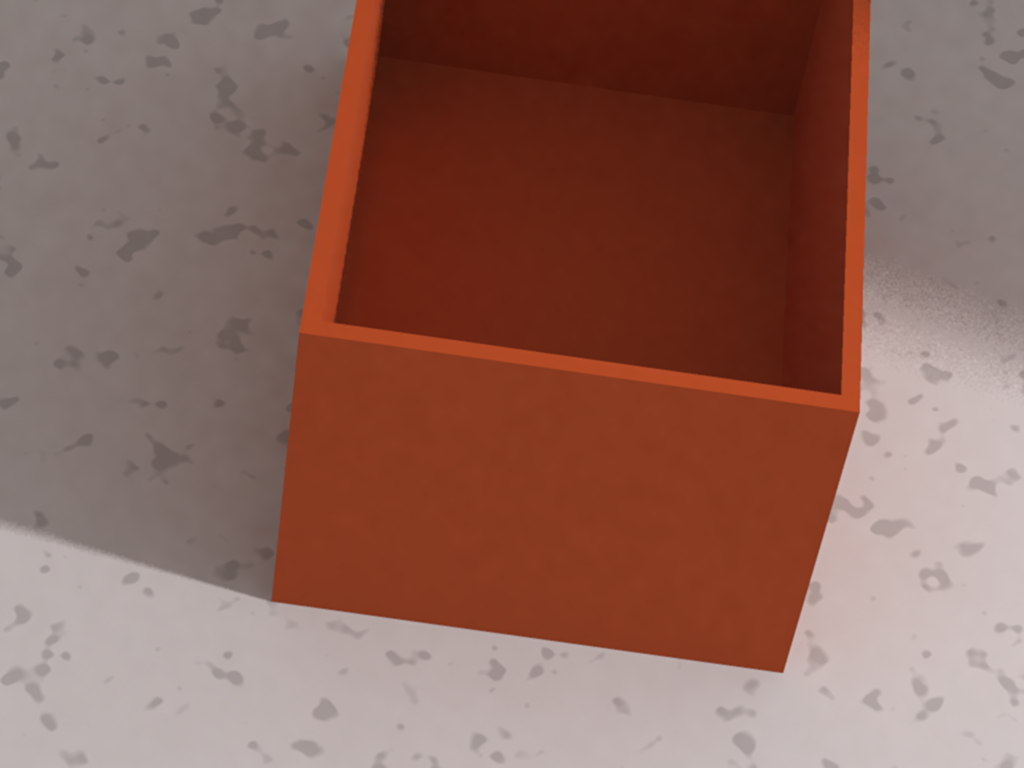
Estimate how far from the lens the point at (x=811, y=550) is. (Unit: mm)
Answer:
roughly 665 mm
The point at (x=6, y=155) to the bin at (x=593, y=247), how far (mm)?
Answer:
roughly 131 mm
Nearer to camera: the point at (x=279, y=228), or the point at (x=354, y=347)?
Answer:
the point at (x=354, y=347)
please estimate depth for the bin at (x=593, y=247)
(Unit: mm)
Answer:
roughly 762 mm
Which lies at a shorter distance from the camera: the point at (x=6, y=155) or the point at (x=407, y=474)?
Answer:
the point at (x=407, y=474)
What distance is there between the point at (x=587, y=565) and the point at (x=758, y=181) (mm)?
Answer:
roughly 140 mm
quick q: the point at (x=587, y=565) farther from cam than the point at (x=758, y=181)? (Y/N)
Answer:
N
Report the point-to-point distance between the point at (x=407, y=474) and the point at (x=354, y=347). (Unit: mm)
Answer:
roughly 36 mm
